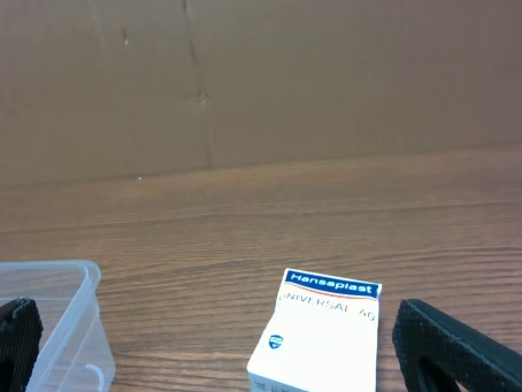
Must the white Hansaplast box @ (x=313, y=355) travel right to line up horizontally with the gripper, which stays where it is? Answer: no
robot gripper, avoid the white Hansaplast box @ (x=313, y=355): which vertical image direction? Answer: up
moving the gripper 6 cm forward: do the fingertips end up short of the white Hansaplast box @ (x=313, y=355)? Answer: yes
